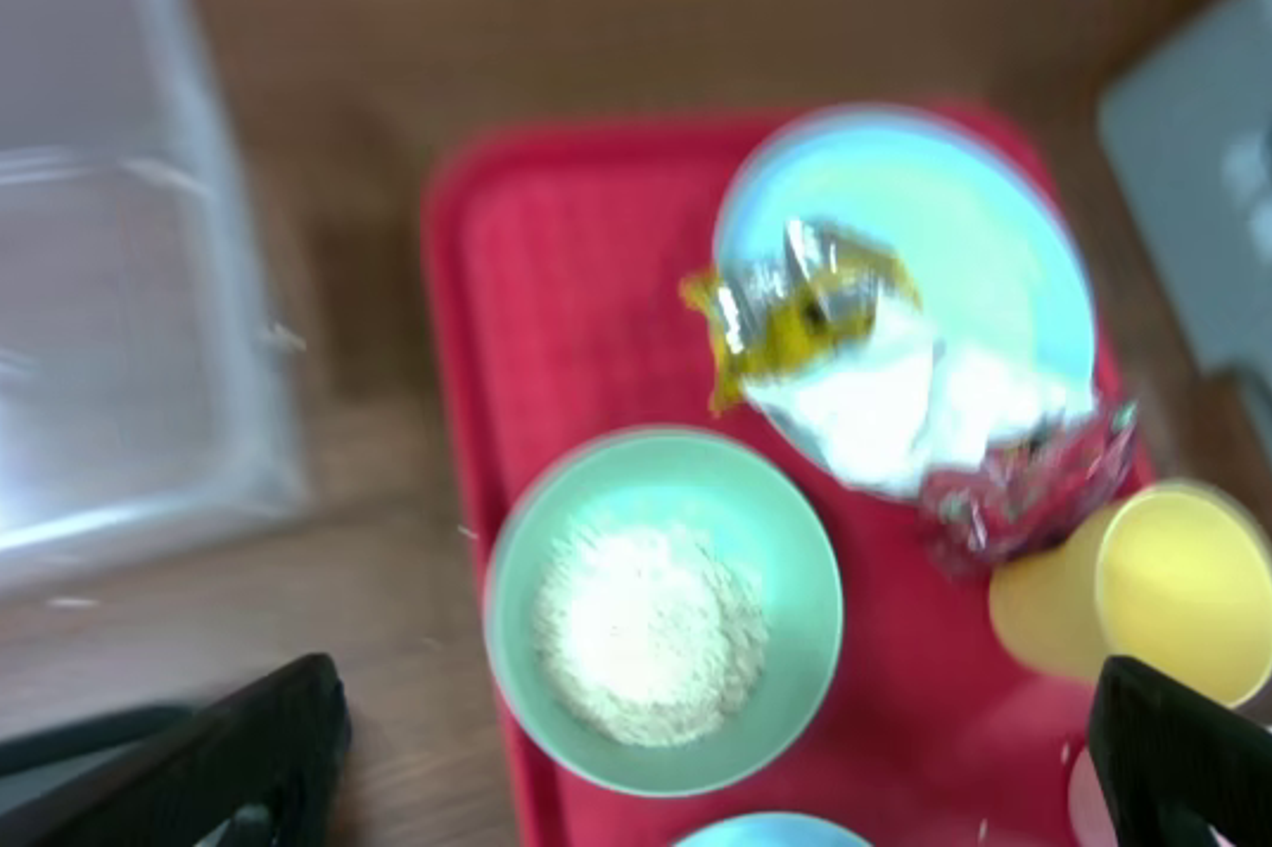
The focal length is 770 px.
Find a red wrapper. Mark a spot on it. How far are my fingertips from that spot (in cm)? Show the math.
Where the fingertips would meet: pixel (717, 695), depth ≈ 9.5 cm
Red wrapper: pixel (1005, 506), depth ≈ 28.3 cm
Forward = object depth − fingertip depth = 28.3 − 9.5 = 18.8 cm
Right of the fingertips ≈ 10.4 cm
Down from the fingertips ≈ -0.3 cm
Straight-line distance = √(forward² + right² + down²) = √(18.8² + 10.4² + (-0.3)²) = 21.5 cm
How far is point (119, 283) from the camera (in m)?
0.29
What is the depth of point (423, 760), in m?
0.27
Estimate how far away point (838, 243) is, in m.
0.30
